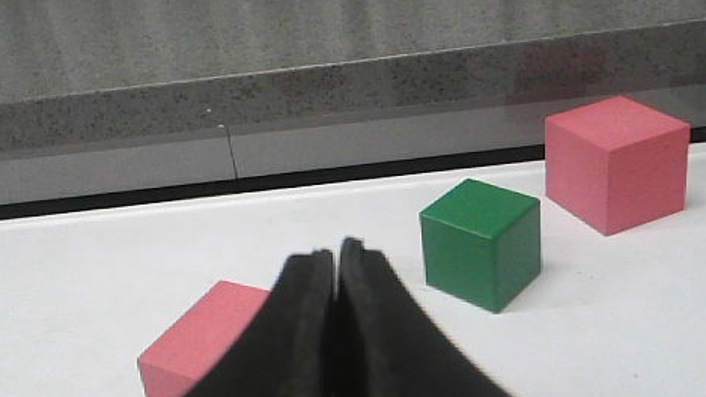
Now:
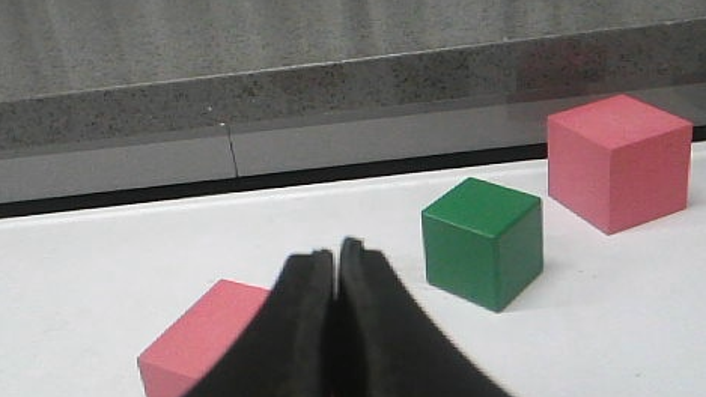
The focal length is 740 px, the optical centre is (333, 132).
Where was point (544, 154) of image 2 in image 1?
[542, 155]
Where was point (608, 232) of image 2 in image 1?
[607, 233]
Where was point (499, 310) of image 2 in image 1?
[497, 311]
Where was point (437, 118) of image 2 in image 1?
[436, 119]
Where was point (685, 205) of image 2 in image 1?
[683, 206]
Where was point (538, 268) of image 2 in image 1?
[536, 269]
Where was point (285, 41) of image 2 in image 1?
[284, 43]
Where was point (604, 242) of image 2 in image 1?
[602, 243]
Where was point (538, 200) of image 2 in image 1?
[536, 201]
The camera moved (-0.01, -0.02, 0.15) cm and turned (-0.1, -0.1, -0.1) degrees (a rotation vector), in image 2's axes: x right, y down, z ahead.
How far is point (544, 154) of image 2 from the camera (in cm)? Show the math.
Same point in image 1: (542, 155)
Lens distortion: small
With the camera's turn undone = (542, 155) rotated by (0.1, 0.1, 0.1) degrees = (543, 154)
Shift in x = 543 - 544 = -1 px, too small to triangulate
Depth by eye ~ 55.2 cm
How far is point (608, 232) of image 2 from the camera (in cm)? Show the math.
Same point in image 1: (607, 233)
Lens distortion: small
With the camera's turn undone = (607, 233) rotated by (0.1, 0.1, 0.1) degrees = (608, 232)
Shift in x = 608 - 608 = 0 px, too small to triangulate
Depth by eye ~ 45.0 cm
